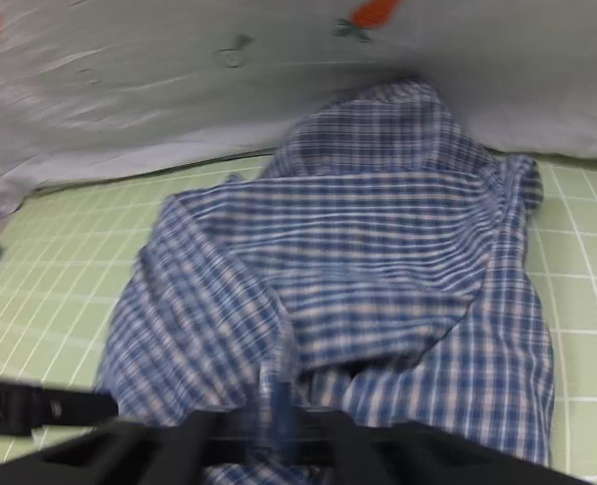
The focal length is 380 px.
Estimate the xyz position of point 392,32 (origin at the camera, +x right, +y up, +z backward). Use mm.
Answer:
(80, 177, -280)

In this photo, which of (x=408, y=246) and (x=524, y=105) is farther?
(x=524, y=105)

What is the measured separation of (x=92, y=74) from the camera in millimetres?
373

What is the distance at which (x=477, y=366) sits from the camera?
0.141m

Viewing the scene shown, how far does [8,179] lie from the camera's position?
55.3 centimetres

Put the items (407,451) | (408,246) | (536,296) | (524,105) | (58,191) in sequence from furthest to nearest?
1. (58,191)
2. (524,105)
3. (408,246)
4. (536,296)
5. (407,451)

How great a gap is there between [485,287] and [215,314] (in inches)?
5.38

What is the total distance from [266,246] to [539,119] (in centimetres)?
28.1

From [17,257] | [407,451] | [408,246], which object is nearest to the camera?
[407,451]

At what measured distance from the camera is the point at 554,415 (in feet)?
0.517

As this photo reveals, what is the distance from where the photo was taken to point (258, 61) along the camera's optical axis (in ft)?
1.093

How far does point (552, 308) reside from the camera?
0.205 meters

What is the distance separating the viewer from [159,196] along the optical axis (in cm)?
42.1

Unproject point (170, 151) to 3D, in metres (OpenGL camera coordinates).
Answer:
(-0.156, 0.116, -0.449)

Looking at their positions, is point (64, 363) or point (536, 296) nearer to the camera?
point (536, 296)

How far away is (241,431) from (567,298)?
228 mm

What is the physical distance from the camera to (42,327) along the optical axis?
0.305m

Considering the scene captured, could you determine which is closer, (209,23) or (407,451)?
(407,451)

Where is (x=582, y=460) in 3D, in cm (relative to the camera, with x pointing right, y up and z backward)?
(15.2, -10.4, -13.4)

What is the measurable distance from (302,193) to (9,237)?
1.665ft

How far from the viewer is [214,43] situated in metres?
0.321

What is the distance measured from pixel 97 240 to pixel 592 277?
1.530ft

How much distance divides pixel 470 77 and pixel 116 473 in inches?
14.15
